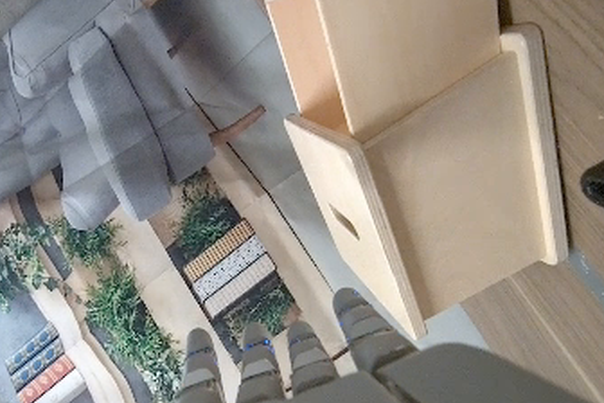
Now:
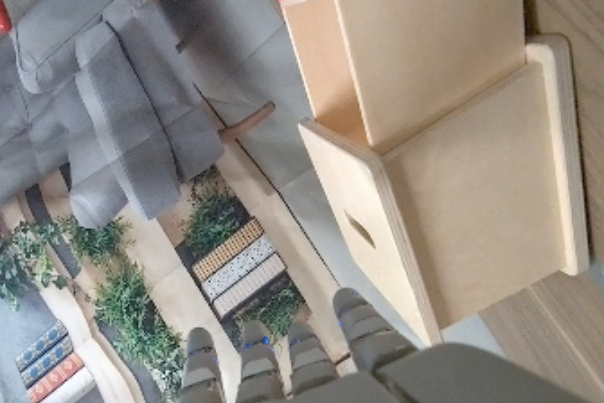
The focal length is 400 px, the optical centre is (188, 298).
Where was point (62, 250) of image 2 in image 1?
[53, 252]
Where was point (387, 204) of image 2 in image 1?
[368, 191]
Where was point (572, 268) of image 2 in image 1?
[552, 258]
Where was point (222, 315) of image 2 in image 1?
[213, 316]
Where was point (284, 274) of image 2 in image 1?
[275, 274]
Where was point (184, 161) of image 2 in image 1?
[175, 162]
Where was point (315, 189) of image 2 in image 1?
[303, 189]
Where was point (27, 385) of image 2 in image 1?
[17, 388]
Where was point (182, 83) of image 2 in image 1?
[174, 87]
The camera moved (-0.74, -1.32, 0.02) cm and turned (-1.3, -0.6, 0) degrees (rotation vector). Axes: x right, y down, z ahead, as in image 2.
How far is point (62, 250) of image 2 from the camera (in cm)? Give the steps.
In image 1: (53, 252)
Lens distortion: small
Corrected for the turn = (53, 252) rotated by (1.3, 0.6, 0) degrees = (57, 243)
Disparity in y = 243 - 250 = -7 px, too small to triangulate
Estimated depth: about 71.8 cm
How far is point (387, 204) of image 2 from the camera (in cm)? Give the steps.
In image 1: (368, 191)
Lens distortion: small, but non-square pixels can throw off triangulation
Estimated depth: about 23.5 cm
